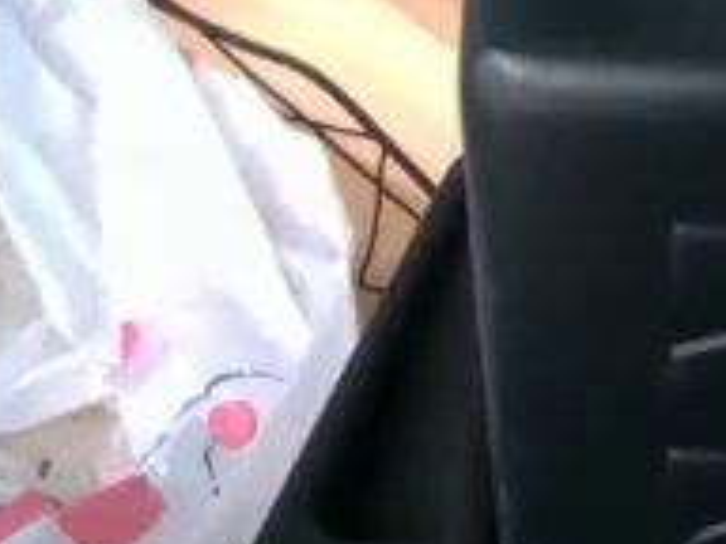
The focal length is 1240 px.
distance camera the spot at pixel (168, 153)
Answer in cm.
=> It's about 34.5 cm away.
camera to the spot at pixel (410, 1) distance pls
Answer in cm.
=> 61.4 cm, roughly.
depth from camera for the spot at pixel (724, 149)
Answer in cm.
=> Approximately 5.5 cm.
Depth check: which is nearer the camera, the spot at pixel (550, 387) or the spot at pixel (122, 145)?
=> Looks like the spot at pixel (550, 387).
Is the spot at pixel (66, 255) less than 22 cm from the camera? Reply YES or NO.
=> NO
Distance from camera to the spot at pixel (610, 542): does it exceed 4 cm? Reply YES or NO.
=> YES
